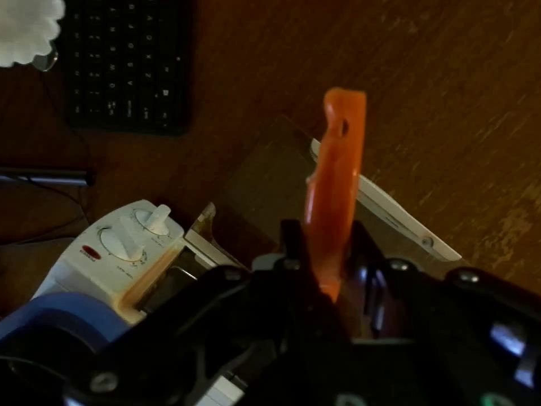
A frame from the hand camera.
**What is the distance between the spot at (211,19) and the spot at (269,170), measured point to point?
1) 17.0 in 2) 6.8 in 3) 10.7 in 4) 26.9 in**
2

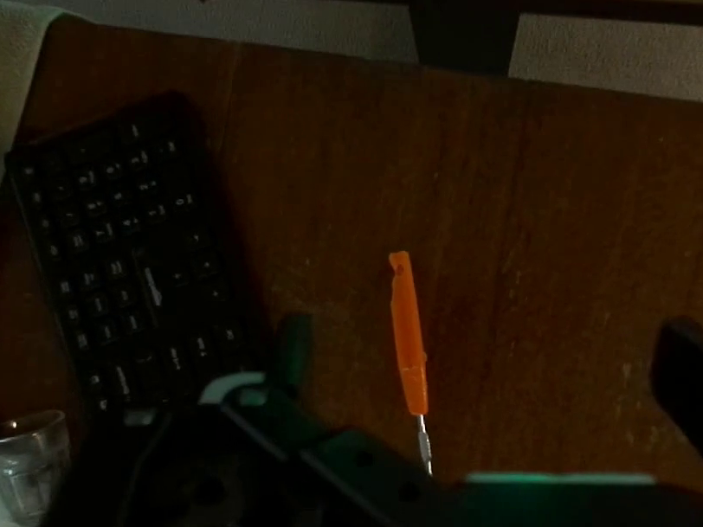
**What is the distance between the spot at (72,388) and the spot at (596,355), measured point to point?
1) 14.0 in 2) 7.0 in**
1

